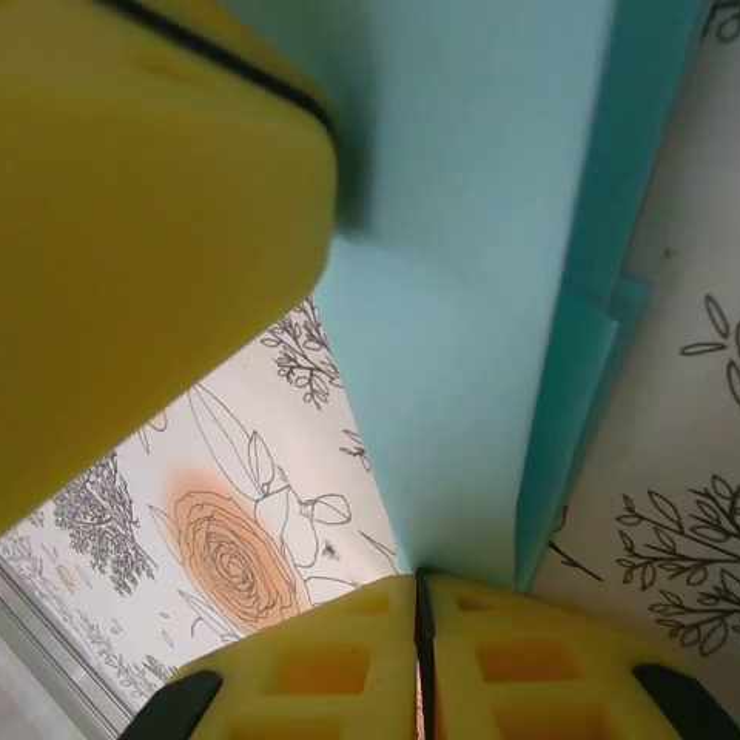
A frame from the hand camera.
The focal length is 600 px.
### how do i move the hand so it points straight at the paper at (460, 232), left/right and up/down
Right: 0.3 cm and up: 5.9 cm.

